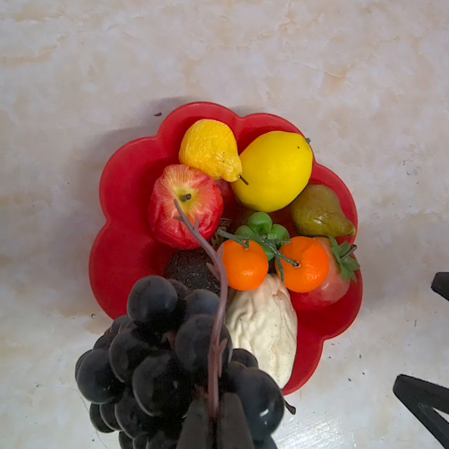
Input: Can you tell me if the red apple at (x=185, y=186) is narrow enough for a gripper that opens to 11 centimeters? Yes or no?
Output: yes
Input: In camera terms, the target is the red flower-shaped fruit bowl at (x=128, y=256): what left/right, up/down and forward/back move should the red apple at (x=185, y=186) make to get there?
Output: left by 5.1 centimeters / down by 5.6 centimeters / forward by 1.0 centimeters
